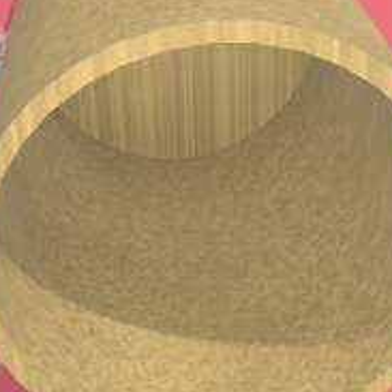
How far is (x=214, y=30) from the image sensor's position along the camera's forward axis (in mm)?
132

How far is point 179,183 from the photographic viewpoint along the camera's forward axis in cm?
24.5

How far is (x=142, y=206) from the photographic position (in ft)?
0.762

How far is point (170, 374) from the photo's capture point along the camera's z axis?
0.589 feet

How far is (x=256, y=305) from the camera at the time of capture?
0.196 m

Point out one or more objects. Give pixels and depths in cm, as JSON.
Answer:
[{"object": "mug", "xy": [206, 174], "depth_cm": 24.8}]
